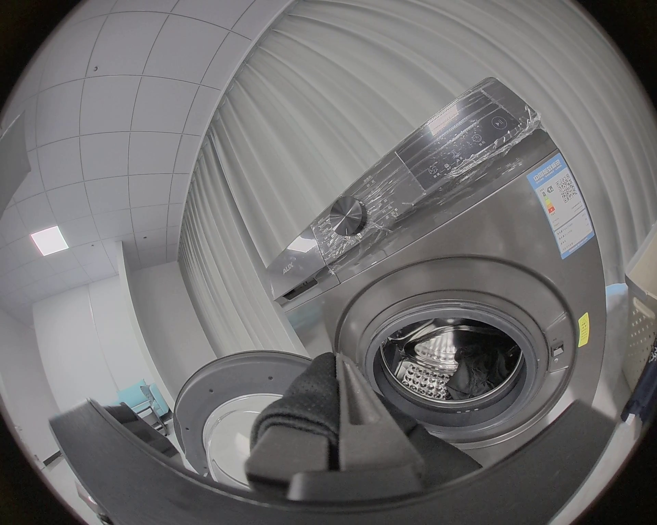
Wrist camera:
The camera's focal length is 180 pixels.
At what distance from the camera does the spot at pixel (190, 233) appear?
2409mm
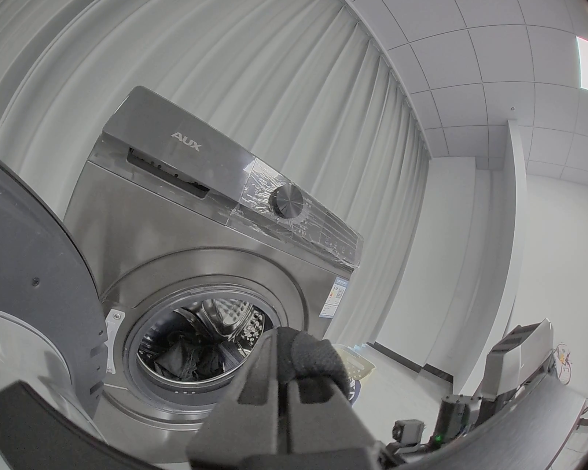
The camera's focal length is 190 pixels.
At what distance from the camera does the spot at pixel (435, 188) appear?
2353mm
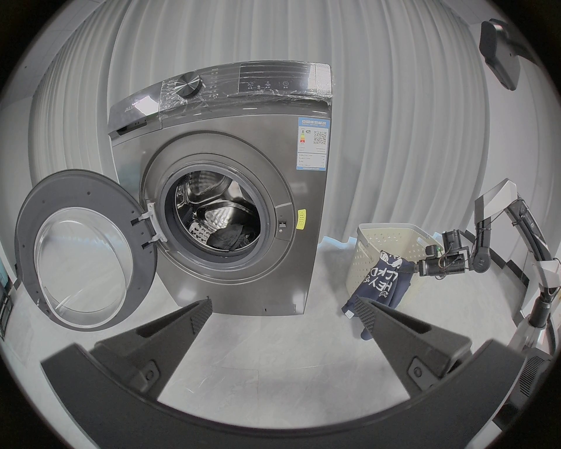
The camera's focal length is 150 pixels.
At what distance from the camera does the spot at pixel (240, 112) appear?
256mm
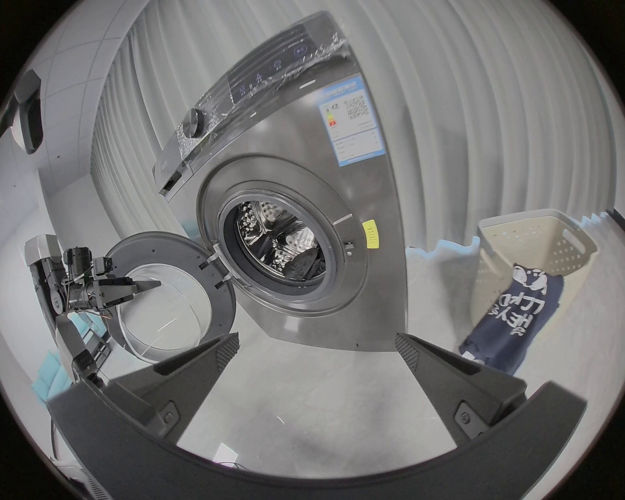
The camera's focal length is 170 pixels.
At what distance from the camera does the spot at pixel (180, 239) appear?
395mm
